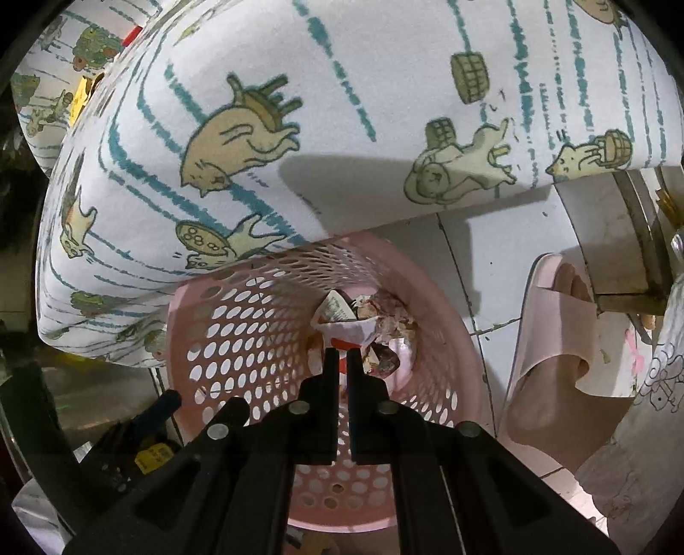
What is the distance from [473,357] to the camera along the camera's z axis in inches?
4.72

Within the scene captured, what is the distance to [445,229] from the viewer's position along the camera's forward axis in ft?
1.04

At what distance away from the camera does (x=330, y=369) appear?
0.10 meters

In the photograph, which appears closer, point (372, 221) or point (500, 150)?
point (500, 150)

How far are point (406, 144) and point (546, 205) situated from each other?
0.34 m

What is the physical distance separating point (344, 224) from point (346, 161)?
1.30 inches

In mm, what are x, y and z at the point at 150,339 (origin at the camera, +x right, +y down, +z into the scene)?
(-282, 76, 307)

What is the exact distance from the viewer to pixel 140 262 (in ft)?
0.30

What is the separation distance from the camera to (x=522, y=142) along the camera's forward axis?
63mm

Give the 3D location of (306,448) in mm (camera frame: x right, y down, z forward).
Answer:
(-10, 47, 67)

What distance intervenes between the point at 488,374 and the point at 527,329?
80 mm

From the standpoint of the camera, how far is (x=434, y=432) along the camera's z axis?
0.07 m

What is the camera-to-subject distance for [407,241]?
332mm

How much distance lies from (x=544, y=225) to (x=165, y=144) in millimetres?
397

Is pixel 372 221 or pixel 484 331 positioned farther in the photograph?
pixel 484 331

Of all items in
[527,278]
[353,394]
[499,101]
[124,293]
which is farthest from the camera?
[527,278]

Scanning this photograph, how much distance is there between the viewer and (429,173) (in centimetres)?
7.6

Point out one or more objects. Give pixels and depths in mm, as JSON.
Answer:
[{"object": "pink slipper", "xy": [551, 341], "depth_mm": 228}, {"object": "crumpled trash", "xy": [364, 324], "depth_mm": 320}, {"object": "basket", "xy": [222, 337], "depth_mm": 201}]
